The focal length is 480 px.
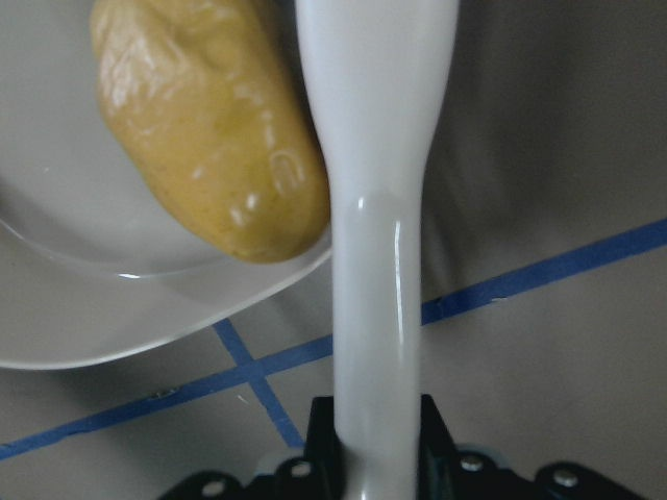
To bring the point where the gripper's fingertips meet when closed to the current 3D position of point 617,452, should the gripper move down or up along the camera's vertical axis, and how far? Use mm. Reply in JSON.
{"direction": "down", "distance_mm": 30}

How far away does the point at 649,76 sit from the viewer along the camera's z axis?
15.4cm

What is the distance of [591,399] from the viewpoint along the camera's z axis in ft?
0.662

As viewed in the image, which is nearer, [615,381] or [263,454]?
[615,381]

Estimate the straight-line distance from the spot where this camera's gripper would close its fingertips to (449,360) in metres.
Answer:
0.063

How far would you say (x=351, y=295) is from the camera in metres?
0.125

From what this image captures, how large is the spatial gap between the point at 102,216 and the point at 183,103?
109 millimetres

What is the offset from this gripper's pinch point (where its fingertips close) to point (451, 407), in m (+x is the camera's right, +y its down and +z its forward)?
(0.041, 0.013, 0.058)

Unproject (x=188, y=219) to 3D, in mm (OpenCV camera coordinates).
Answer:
(-44, -10, 144)

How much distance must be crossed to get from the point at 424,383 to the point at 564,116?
0.124 metres

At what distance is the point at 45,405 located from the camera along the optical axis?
0.913ft

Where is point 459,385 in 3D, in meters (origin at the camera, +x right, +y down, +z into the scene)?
(0.055, 0.059, 0.213)

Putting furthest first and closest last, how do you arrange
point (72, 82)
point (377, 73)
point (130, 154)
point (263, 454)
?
point (263, 454) > point (72, 82) > point (130, 154) > point (377, 73)

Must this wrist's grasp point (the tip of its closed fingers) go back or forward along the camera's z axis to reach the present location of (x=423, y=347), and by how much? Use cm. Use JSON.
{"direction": "forward", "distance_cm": 4.9}

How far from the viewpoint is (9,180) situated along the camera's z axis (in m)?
0.217

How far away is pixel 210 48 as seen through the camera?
4.96 inches

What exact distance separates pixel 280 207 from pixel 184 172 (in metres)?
0.029

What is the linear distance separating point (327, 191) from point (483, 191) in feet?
0.235

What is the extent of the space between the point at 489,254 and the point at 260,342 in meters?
0.111

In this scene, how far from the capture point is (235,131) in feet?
0.422

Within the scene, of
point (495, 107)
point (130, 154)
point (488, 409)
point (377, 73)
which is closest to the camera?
point (377, 73)

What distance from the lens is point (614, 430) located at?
205mm

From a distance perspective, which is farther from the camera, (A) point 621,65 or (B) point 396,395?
(A) point 621,65

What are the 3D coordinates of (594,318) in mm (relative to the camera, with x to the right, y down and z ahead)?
(101, 26, 188)

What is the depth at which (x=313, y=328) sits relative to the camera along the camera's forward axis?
218mm
